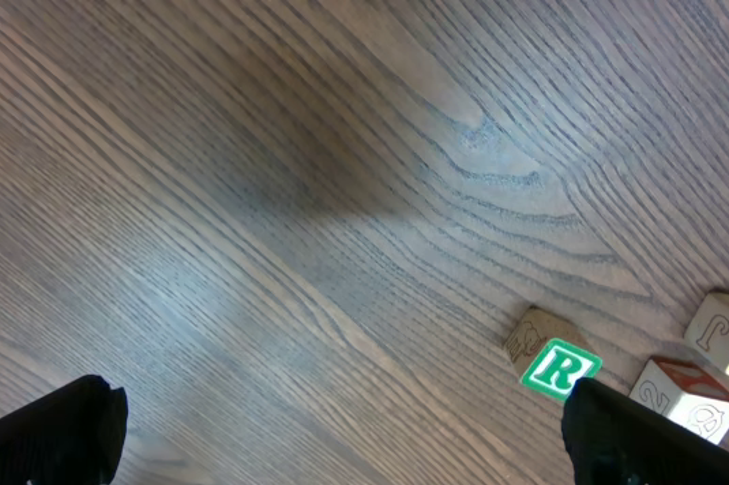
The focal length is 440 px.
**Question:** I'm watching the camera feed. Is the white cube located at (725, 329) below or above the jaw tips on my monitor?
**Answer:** The white cube located at (725, 329) appears above the jaw tips in the image.

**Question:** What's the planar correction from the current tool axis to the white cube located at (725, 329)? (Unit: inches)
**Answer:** In the tool frame, pointing the fingers straight at the white cube located at (725, 329) calls for a shift of 7.6 in right and 2.3 in down.

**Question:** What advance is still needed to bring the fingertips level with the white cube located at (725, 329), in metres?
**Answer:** Roughly 0.103 m.

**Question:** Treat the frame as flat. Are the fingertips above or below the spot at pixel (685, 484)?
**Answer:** In the frame, the fingertips are above the spot at pixel (685, 484).

